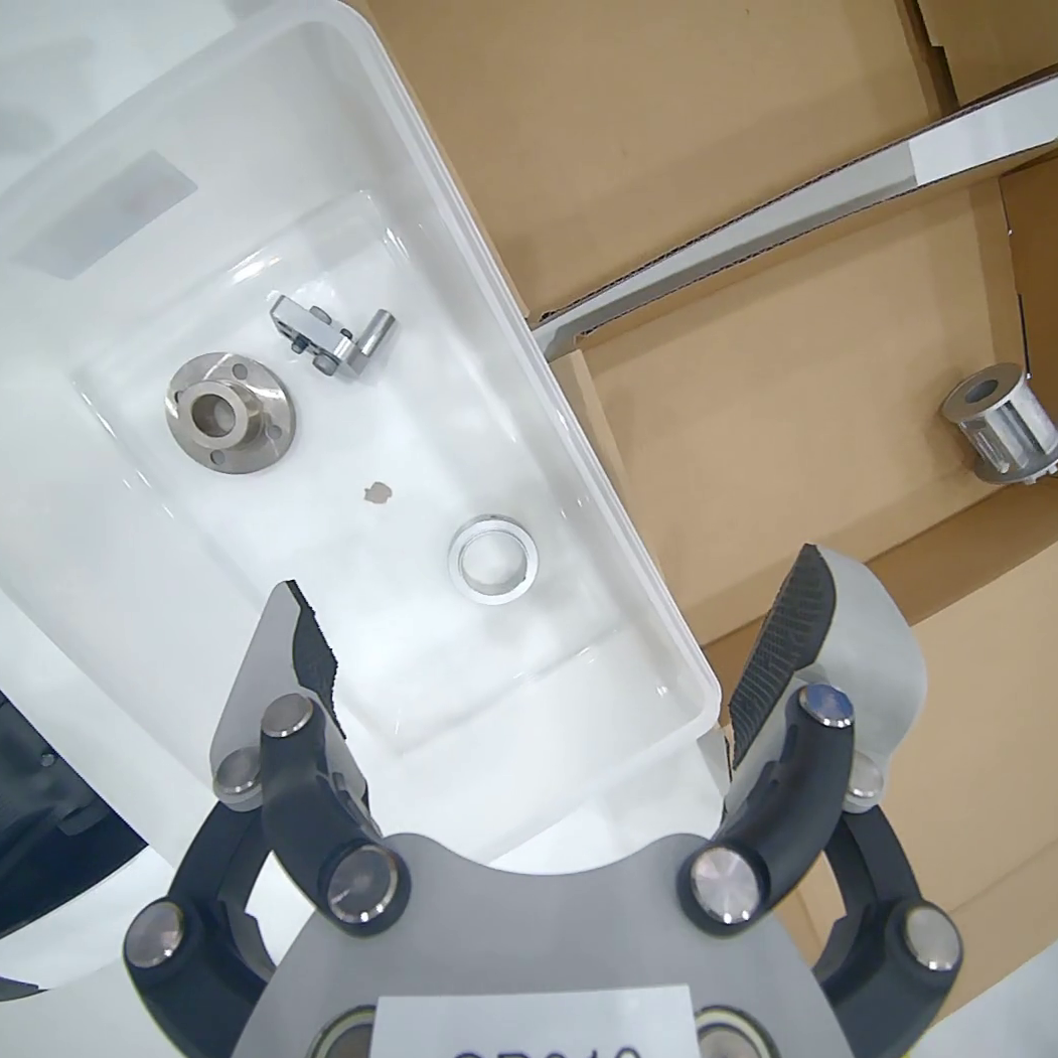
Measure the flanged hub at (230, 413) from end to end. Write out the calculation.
True size ~ 5.7 cm
Endpoints: (230, 353), (230, 474)
Apparent size = 474 - 353 = 121 px
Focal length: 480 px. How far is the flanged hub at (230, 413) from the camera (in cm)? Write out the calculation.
Depth = focal length * true size / apparent size = 480 * 5.7 / 121 = 22.6 cm
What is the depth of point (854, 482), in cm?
30.8
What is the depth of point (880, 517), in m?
0.318
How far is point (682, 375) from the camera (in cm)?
27.0
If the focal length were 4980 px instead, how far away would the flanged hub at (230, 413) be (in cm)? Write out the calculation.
Depth = focal length * true size / apparent size = 4980 * 5.7 / 121 = 234.6 cm
